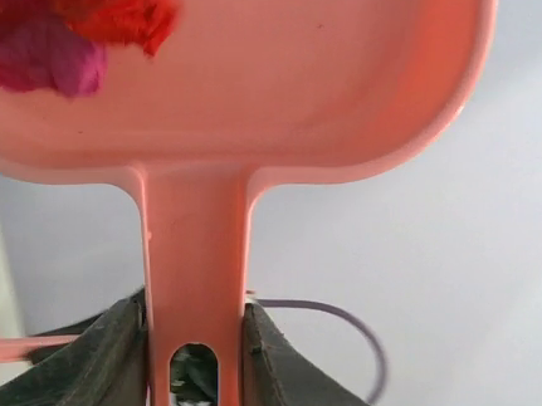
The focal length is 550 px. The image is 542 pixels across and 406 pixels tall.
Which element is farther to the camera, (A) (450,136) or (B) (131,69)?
(A) (450,136)

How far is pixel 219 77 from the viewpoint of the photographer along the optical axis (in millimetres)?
140

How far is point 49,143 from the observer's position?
5.15 inches

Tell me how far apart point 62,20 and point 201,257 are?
0.065 m

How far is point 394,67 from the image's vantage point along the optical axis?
14.9cm

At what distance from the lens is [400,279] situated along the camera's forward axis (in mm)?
818

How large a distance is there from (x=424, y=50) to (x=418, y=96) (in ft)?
0.041

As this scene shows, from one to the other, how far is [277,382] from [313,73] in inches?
3.40

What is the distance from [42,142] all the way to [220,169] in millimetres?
45

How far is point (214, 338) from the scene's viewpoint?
0.430ft

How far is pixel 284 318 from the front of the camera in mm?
821

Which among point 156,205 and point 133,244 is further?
point 133,244

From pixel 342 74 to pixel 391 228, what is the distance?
2.176ft

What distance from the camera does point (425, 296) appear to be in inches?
32.75

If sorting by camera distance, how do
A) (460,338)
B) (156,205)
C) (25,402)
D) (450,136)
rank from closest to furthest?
(25,402), (156,205), (450,136), (460,338)

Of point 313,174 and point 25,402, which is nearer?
point 25,402

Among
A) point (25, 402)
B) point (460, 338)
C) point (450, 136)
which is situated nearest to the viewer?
point (25, 402)

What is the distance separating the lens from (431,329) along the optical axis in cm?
85.1

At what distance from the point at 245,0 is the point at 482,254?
0.755 metres

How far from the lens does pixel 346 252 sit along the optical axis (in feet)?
2.611

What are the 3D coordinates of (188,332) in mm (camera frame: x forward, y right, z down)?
(130, -20, 32)

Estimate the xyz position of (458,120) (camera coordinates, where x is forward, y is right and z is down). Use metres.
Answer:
(0.751, 0.242, -0.106)

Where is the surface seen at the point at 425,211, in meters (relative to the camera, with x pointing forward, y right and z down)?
(0.788, 0.213, 0.014)
